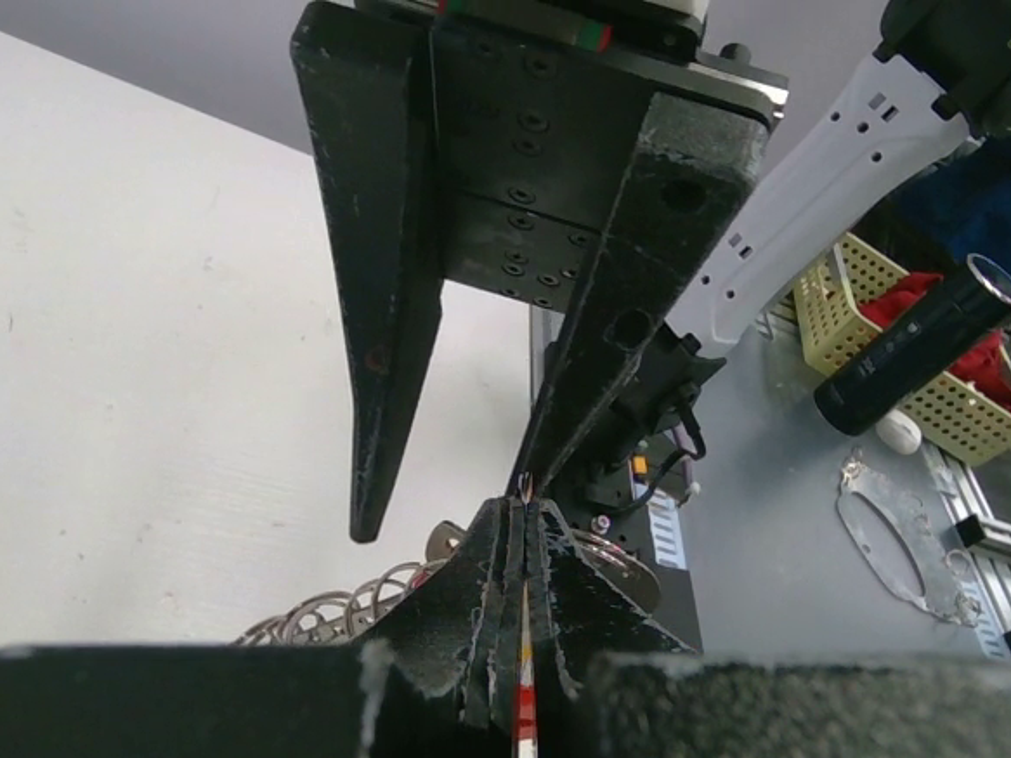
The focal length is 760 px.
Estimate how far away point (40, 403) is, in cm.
42.6
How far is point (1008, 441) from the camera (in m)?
0.882
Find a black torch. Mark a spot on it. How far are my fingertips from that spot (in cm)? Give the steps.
Where the fingertips would meet: pixel (525, 516), depth ≈ 14.9 cm
Black torch: pixel (975, 299), depth ≈ 69.1 cm
Forward = object depth − fingertip depth = 69.1 − 14.9 = 54.2 cm
Right of the fingertips ≈ 41.0 cm
Down from the fingertips ≈ -13.3 cm
Distance = √(forward² + right² + down²) = √(54.2² + 41.0² + (-13.3)²) = 69.2 cm
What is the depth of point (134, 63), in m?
0.644
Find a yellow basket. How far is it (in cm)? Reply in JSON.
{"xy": [965, 424], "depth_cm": 87.1}
